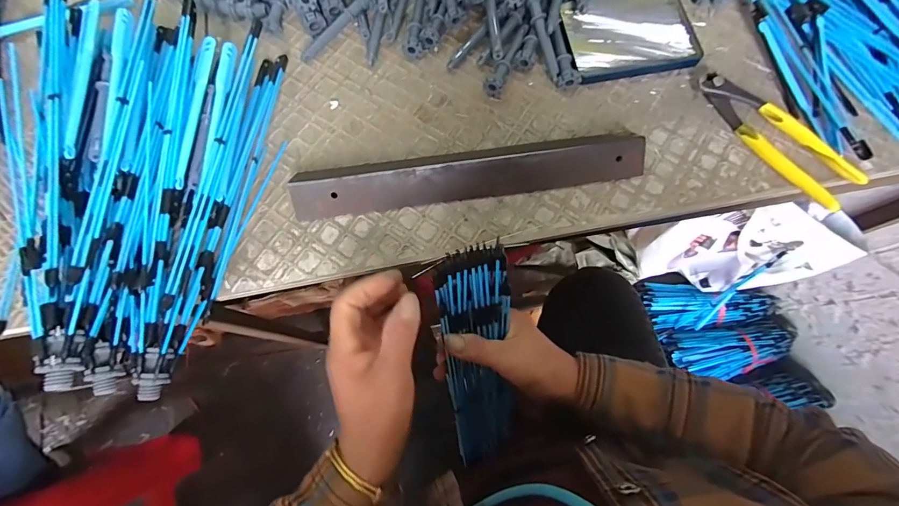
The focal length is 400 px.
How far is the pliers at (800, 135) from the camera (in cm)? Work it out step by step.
Opposite edges: (714, 72), (855, 184)
Physical span parallel to the image plane ≈ 16.9 cm
Span in the image = √((855 - 714)² + (184 - 72)²) = 180 px
Depth = focal length × physical span / span in the image = 400 × 16.9 / 180 = 37.6 cm
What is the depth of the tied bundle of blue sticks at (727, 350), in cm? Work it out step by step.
Opposite edges: (665, 353), (795, 337)
Physical span parallel to the image plane ≈ 29.2 cm
Span in the image = √((795 - 665)² + (353 - 337)²) = 131 px
Depth = focal length × physical span / span in the image = 400 × 29.2 / 131 = 89.2 cm
